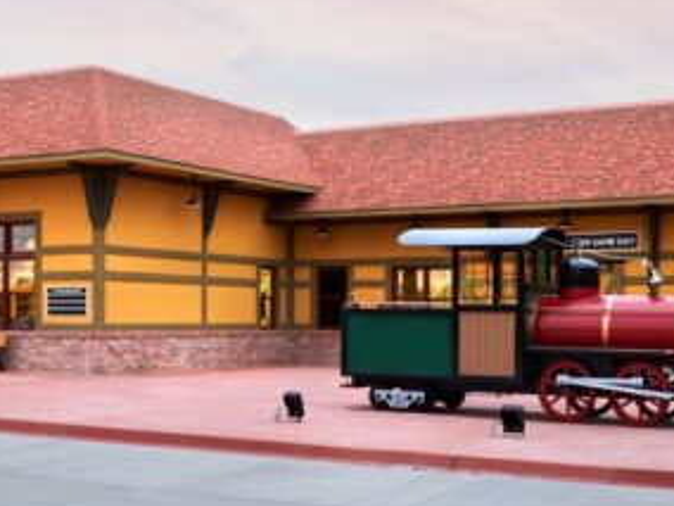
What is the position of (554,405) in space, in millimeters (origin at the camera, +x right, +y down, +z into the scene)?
(3170, 2209, 18890)

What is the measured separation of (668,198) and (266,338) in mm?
10319

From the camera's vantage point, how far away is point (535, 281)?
58.7 ft

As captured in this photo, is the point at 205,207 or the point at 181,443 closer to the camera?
the point at 181,443

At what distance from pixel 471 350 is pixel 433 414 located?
40.7 inches

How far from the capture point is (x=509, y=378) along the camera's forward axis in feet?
57.5

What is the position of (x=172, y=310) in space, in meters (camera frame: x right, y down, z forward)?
(-3.52, 1.21, 27.75)

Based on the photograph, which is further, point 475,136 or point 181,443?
point 475,136

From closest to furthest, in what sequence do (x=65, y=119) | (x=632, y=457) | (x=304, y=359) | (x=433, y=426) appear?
(x=632, y=457)
(x=433, y=426)
(x=65, y=119)
(x=304, y=359)

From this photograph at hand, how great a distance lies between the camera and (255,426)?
51.2ft

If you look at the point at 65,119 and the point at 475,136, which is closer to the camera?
the point at 65,119

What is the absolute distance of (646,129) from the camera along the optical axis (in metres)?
29.3

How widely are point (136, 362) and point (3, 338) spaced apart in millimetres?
2668

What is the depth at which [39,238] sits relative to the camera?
86.8 feet

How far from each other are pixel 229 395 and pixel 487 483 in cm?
937

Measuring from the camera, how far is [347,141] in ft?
111

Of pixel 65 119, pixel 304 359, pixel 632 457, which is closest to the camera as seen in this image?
pixel 632 457

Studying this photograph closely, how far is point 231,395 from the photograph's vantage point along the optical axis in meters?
20.8

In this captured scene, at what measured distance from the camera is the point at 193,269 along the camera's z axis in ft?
93.5

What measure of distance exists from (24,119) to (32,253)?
2907mm

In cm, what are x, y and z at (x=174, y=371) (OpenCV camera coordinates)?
(-338, 246, 2714)

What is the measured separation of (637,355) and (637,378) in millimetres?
307

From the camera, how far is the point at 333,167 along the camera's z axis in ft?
108
